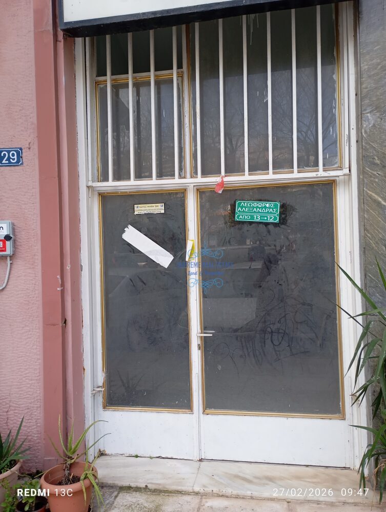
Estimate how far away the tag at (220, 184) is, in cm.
305.0
